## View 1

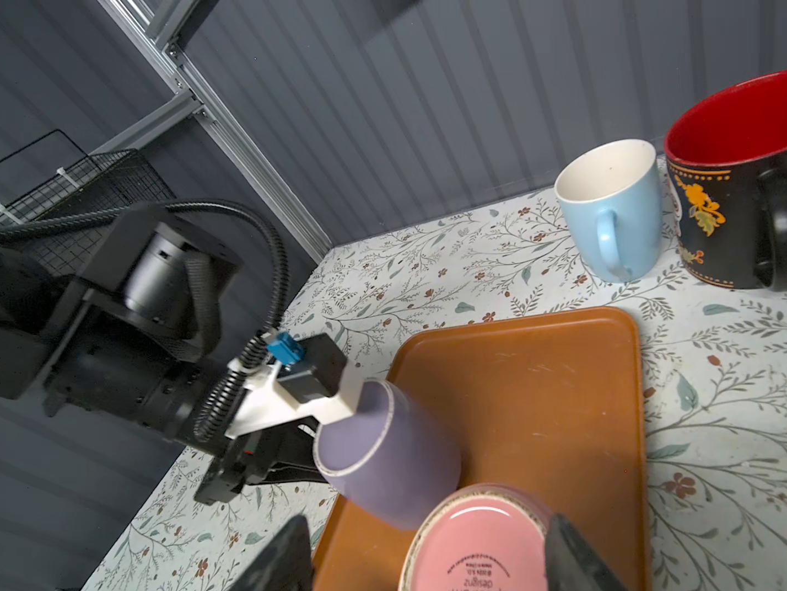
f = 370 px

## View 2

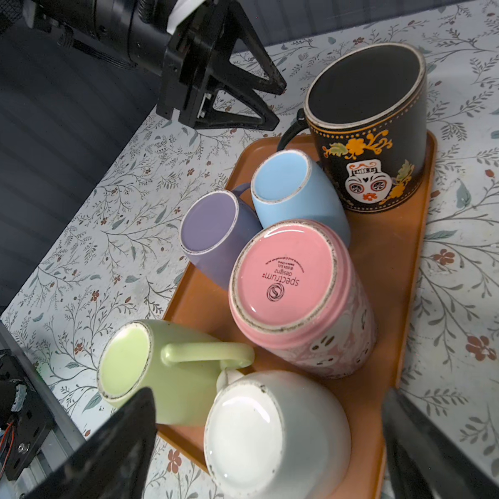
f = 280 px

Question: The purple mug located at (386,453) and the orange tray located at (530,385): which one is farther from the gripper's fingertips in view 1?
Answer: orange tray

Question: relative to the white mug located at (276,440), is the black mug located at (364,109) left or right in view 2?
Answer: right

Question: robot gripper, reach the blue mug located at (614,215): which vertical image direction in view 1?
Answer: up

